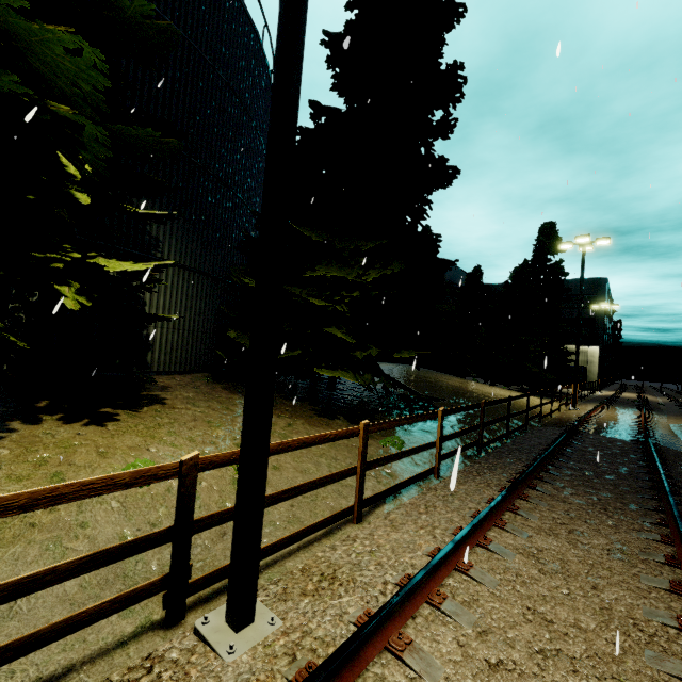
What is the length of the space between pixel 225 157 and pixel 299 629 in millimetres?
12269

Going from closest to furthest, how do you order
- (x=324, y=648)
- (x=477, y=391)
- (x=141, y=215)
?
(x=324, y=648) → (x=141, y=215) → (x=477, y=391)

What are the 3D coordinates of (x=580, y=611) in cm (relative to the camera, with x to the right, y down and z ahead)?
(227, 256, 324)

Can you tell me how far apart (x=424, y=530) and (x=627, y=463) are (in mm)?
7525

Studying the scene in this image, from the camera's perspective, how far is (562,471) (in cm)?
755

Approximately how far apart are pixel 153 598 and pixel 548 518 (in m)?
5.28

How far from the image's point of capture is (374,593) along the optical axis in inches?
127

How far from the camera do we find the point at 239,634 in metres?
2.69

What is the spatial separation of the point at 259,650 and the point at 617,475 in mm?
8450

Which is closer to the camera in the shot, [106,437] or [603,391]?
[106,437]

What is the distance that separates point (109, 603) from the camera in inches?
100

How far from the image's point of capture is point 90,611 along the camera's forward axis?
2.46 m

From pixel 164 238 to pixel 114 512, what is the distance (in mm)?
7464

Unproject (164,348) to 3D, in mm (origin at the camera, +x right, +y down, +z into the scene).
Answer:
(-4849, 220, 9375)

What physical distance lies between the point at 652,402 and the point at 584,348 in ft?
39.4

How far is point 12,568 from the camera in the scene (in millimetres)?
2994

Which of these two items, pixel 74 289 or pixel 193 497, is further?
pixel 74 289

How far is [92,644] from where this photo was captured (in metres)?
2.66

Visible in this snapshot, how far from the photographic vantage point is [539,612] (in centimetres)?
318

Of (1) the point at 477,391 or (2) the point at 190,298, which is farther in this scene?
(1) the point at 477,391

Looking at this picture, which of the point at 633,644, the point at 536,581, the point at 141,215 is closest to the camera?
the point at 633,644

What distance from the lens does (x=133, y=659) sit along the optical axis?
257 centimetres

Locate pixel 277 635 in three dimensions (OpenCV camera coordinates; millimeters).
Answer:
(-503, 2336, 2703)
